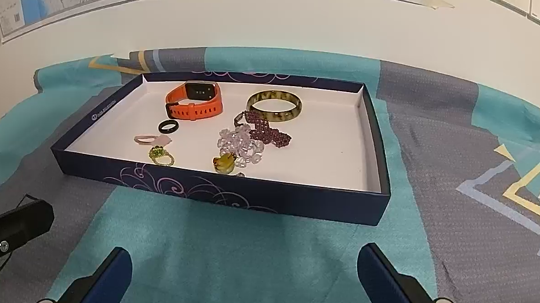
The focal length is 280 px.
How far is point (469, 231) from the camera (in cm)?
16.2
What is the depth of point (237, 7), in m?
0.35
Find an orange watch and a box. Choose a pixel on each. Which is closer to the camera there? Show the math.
Orange watch: at (207, 92), depth ≈ 32.7 cm
Box: at (331, 174), depth ≈ 22.4 cm
Depths: 22.4 < 32.7
Closer: box
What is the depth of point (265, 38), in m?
0.37
